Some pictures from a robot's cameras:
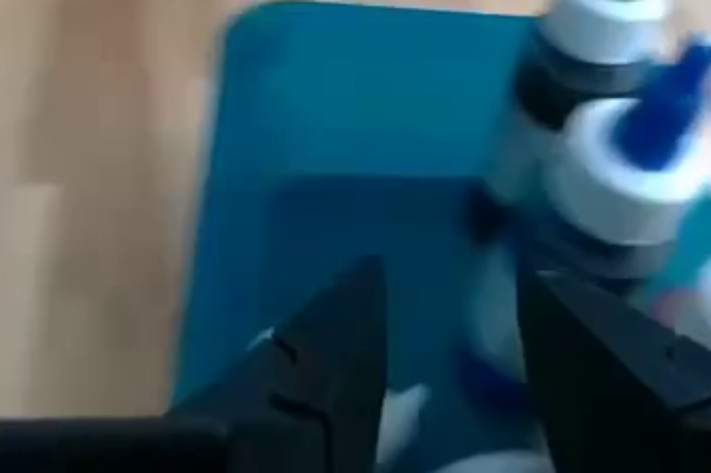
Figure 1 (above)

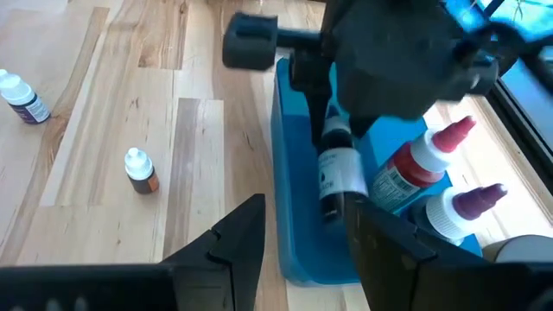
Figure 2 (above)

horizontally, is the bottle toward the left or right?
Left
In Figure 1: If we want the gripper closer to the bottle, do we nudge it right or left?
Right
